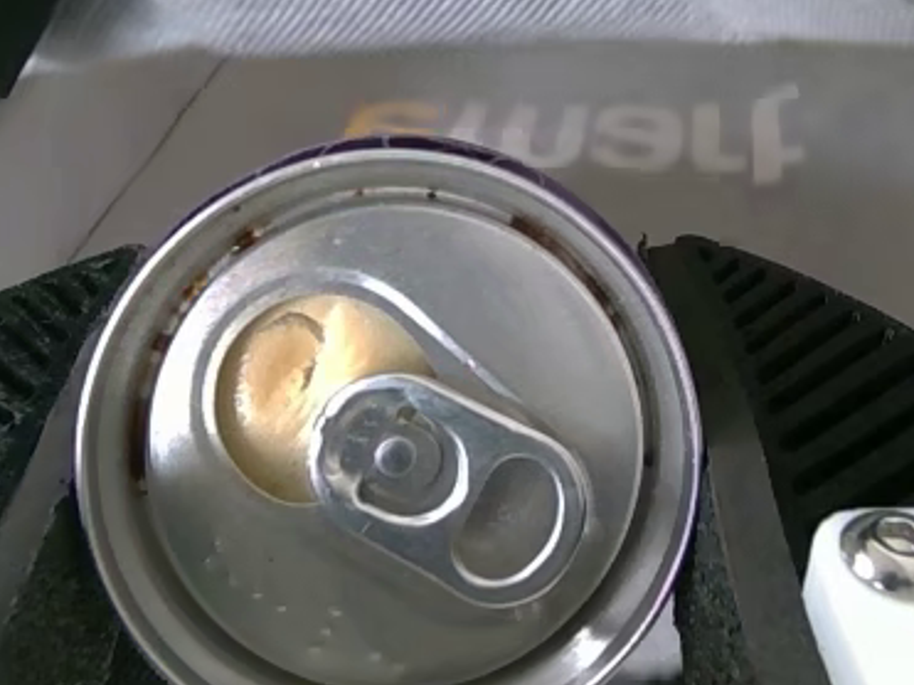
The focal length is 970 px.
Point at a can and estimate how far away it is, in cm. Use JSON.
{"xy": [392, 447], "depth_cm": 8.4}
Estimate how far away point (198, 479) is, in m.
0.087
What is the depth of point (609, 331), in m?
0.088
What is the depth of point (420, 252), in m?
0.089
